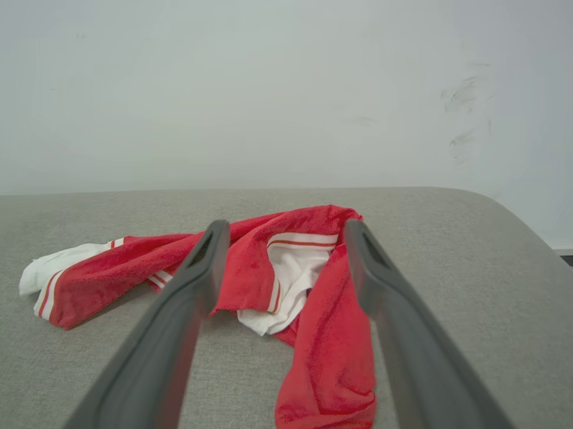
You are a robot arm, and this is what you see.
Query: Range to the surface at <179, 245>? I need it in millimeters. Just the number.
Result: 277
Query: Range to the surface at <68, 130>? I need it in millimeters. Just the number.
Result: 640
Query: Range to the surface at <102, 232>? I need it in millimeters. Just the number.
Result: 388
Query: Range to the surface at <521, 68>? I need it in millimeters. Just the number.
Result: 539
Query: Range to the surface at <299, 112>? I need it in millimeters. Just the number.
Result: 601
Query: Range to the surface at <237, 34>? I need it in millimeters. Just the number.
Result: 527
